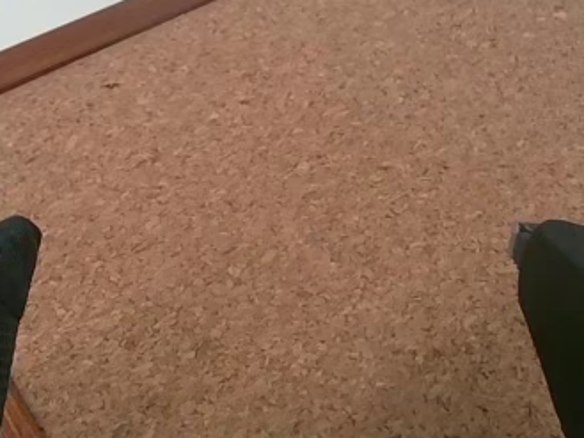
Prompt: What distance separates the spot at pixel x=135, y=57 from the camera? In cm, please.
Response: 21.4cm.

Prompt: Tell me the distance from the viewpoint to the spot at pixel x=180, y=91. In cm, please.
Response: 20.2cm.

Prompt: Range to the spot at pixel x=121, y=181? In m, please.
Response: 0.178m.

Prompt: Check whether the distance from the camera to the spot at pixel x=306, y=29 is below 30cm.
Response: Yes.

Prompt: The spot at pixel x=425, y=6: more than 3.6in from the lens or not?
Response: Yes.

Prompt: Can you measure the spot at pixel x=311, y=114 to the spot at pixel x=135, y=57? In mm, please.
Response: 61mm.

